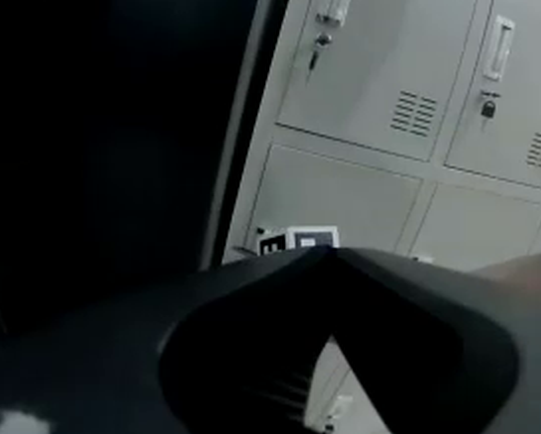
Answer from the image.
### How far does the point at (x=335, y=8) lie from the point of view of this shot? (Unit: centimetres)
35.8 cm.

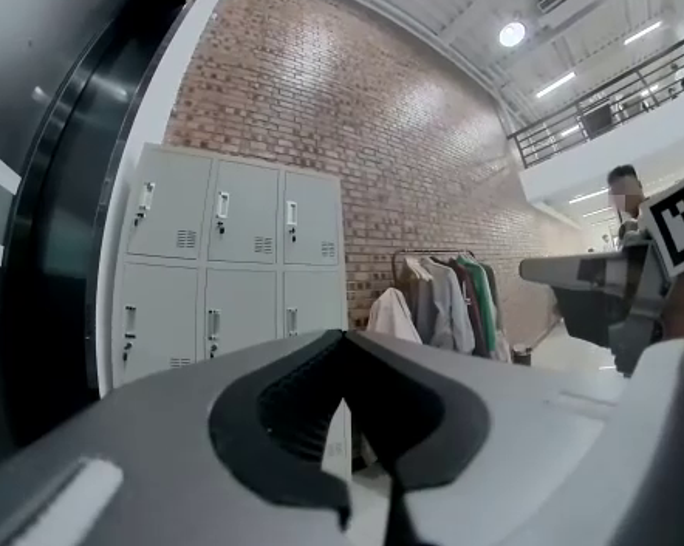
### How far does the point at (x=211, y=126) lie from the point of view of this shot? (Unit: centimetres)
102.4 cm.

